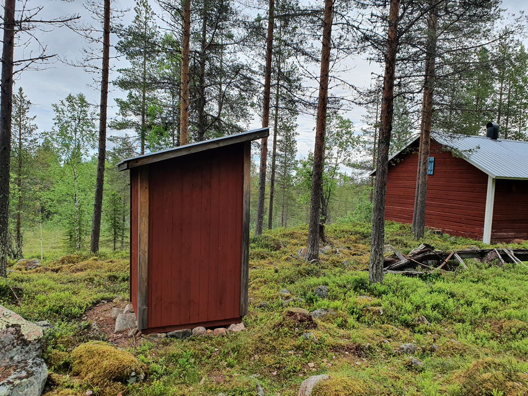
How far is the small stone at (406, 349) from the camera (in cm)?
403.5
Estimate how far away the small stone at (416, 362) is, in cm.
361.4
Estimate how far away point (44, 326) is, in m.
4.10
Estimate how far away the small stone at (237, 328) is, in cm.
482.4
